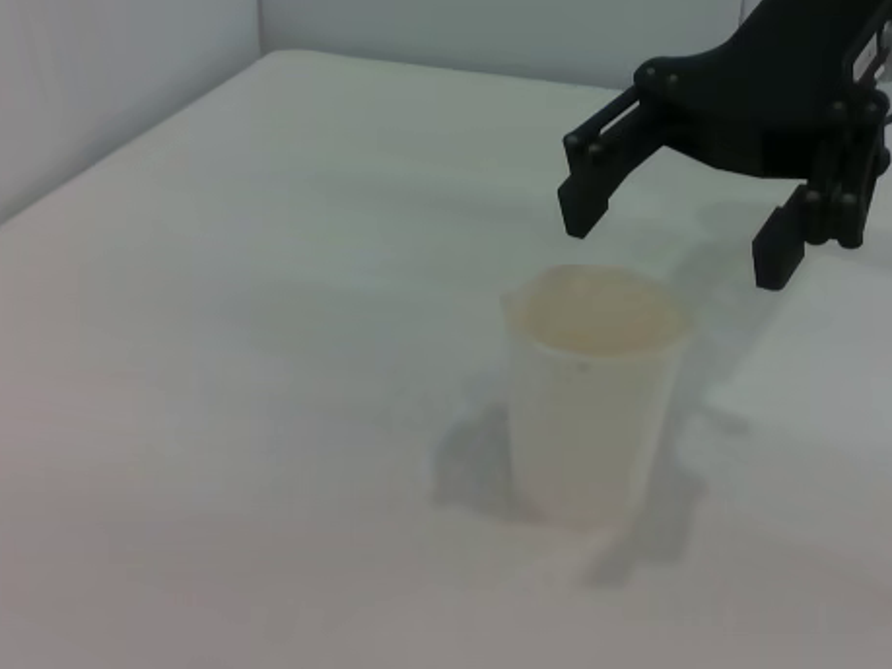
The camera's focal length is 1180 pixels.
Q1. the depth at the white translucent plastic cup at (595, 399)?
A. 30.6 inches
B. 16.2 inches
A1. B

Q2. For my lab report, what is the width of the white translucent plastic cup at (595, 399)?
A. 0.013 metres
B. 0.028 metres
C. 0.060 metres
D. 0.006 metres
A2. C

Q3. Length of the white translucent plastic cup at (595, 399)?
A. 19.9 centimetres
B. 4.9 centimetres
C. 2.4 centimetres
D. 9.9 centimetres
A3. D

